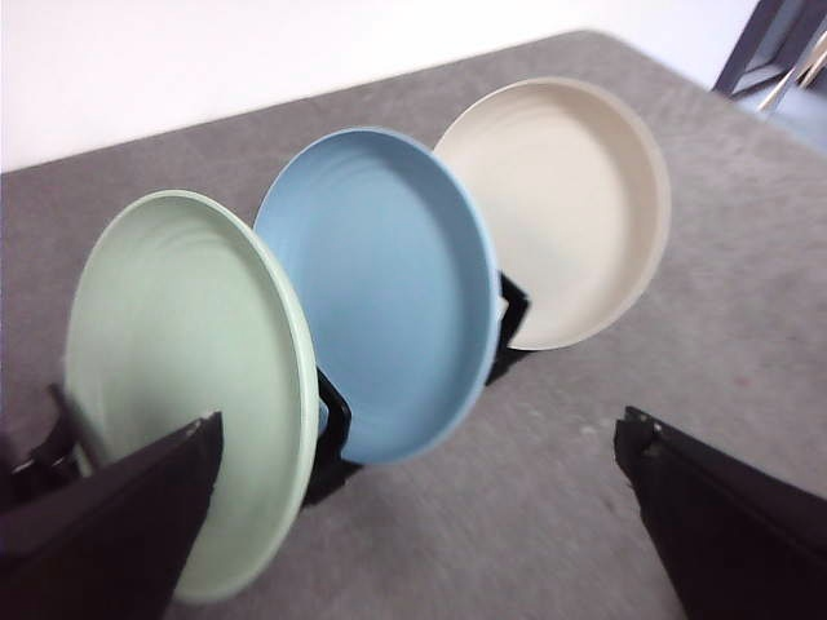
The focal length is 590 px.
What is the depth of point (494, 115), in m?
0.486
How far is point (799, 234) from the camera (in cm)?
67.7
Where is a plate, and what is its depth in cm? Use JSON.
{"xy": [561, 167], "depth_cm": 46.4}
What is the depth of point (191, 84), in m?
0.607
